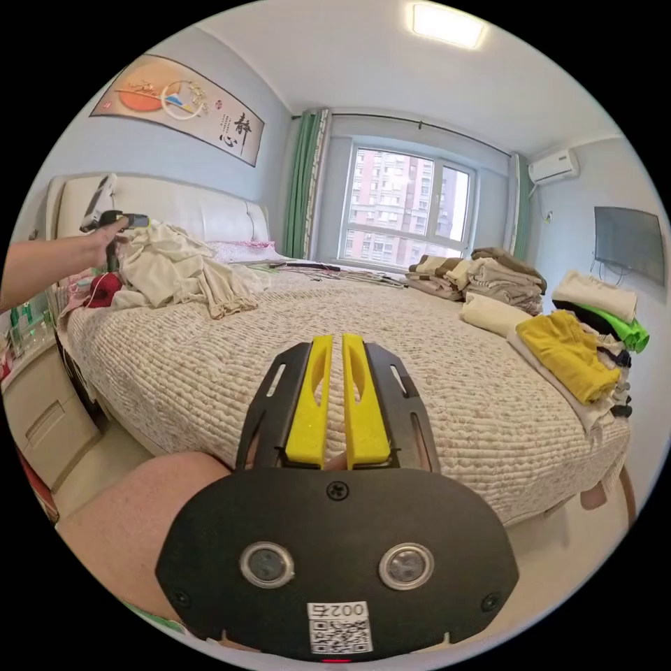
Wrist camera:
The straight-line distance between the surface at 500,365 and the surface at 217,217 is 6.4 ft.
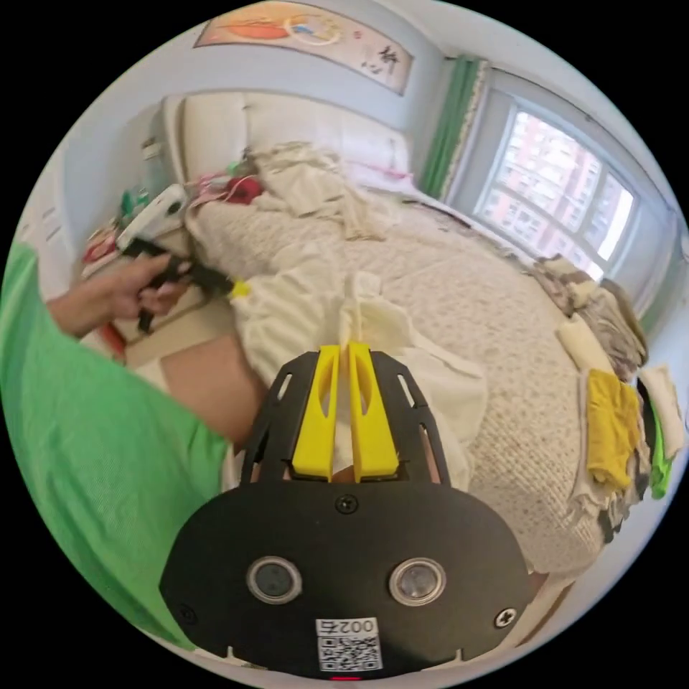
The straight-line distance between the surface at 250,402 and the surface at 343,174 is 2.9 ft.
